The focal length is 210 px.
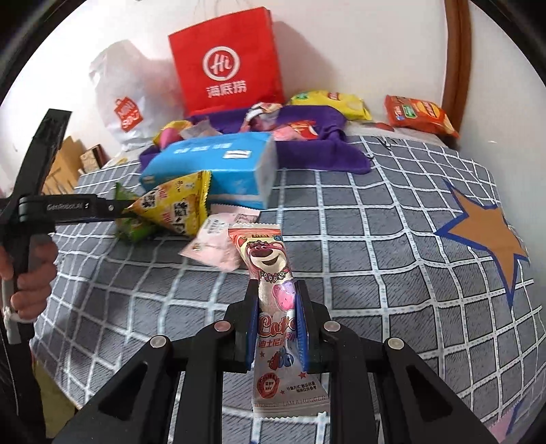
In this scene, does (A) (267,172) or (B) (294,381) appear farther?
(A) (267,172)

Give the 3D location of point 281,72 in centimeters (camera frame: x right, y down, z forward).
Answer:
(1.1, -39.9, 41.9)

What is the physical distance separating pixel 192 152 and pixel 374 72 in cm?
48.6

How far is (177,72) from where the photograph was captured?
1.130ft

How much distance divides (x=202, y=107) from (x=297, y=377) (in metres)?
0.53

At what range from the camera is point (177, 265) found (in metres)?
0.18

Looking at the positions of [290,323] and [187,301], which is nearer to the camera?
[290,323]

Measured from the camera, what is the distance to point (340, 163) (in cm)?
25.4

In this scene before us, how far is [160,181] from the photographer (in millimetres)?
208

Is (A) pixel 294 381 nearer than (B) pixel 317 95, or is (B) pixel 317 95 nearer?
(A) pixel 294 381

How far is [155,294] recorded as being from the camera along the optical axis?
0.508 feet

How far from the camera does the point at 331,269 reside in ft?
0.55

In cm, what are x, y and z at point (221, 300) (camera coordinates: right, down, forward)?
(-4.2, 5.1, 14.8)

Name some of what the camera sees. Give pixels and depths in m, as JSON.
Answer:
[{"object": "green pack", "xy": [131, 231], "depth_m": 0.179}, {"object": "yellow chip bag", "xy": [331, 102], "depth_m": 0.384}, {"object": "pink bear-print candy pack", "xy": [273, 283], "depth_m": 0.106}, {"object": "yellow pack", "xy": [177, 209], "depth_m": 0.185}, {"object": "orange snack bag", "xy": [419, 113], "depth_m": 0.350}, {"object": "pale pink sachet", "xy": [213, 245], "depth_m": 0.177}]

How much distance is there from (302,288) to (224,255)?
8.9 centimetres

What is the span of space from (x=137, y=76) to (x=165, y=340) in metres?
0.55

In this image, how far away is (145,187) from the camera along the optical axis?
0.711ft

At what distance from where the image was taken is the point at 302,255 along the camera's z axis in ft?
0.59
